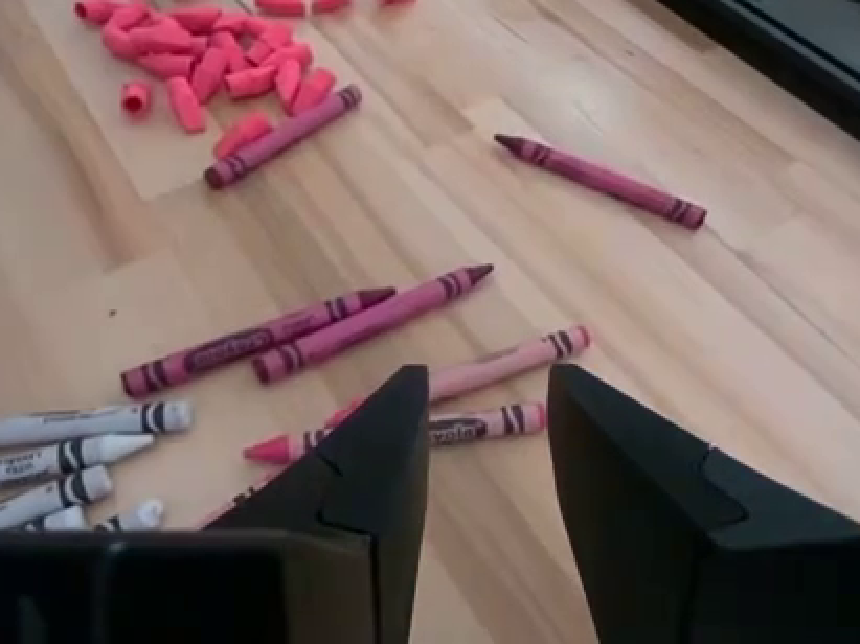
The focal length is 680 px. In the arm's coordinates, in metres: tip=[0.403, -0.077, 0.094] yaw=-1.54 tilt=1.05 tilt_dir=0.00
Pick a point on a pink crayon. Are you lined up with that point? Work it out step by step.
Pink crayon: at (195, 360)
Where the gripper would land if lowered vertically: (451, 568)
Error right in the picture ≈ -0.079 m
Error up in the picture ≈ 0.057 m
Picture right, in the arm's axes = (cos(yaw), sin(yaw)) = (cos(-1.54), sin(-1.54)) = (0.031, -1.000)
Picture up, in the arm's axes = (-sin(yaw), cos(yaw)) = (1.000, 0.031)
Move = error right × picture right + error up × picture up = -0.079 × (0.031, -1.000) + 0.057 × (1.000, 0.031) = (0.055, 0.081) m
Goal = tip + move = (0.403, -0.077) + (0.055, 0.081) = (0.458, 0.004) m
Length of the move = √(0.055² + 0.081²) = 0.098 m
Lined up (within 0.02 m)? 0.098 ≥ 0.02, so no
